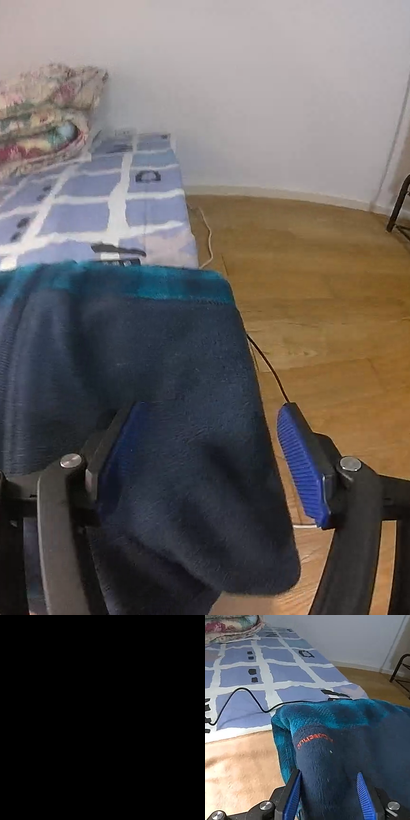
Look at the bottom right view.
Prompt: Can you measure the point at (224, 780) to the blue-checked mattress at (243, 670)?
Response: Roughly 37.2 centimetres.

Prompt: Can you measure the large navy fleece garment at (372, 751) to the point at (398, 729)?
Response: Roughly 6.9 centimetres.

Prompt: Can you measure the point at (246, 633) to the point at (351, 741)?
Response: Roughly 75.9 centimetres.

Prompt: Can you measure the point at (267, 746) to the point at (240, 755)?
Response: Roughly 4.5 centimetres.

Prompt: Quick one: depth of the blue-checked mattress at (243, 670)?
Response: Roughly 47.6 centimetres.

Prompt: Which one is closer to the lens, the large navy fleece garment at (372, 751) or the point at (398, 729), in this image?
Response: The large navy fleece garment at (372, 751).

